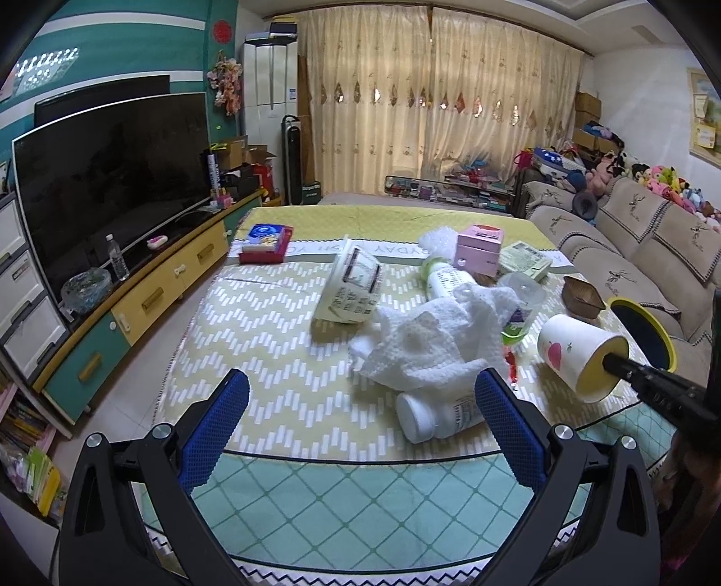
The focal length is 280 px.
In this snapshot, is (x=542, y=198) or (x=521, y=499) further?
(x=542, y=198)

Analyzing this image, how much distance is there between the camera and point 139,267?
1.090 meters

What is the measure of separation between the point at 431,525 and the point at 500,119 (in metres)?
3.263

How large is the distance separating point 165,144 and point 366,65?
2.146m

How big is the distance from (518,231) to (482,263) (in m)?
0.323

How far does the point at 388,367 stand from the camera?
20.5 cm

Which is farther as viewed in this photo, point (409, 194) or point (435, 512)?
point (409, 194)

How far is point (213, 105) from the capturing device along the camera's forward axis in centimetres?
176.3

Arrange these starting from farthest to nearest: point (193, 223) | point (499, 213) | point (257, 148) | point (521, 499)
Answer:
point (499, 213)
point (257, 148)
point (193, 223)
point (521, 499)

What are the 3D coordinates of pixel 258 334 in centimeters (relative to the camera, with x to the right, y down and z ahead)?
(-10.8, 4.1, 28.7)

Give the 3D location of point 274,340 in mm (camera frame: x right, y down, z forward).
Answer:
(-88, 45, 282)

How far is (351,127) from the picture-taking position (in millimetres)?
2589

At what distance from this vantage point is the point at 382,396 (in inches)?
9.11

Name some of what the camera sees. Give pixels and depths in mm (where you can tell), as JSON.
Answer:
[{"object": "sofa", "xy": [631, 239]}, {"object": "clear plastic cup", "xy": [523, 307]}, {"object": "television", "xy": [113, 180]}, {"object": "white bottle", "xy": [433, 417], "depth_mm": 178}, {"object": "crumpled white paper towel", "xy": [433, 343], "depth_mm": 195}]

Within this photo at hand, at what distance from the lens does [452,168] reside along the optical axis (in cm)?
268.9

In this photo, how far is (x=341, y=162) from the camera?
2824mm

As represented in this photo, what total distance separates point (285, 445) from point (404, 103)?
3.142 m

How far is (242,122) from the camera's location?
6.957 feet
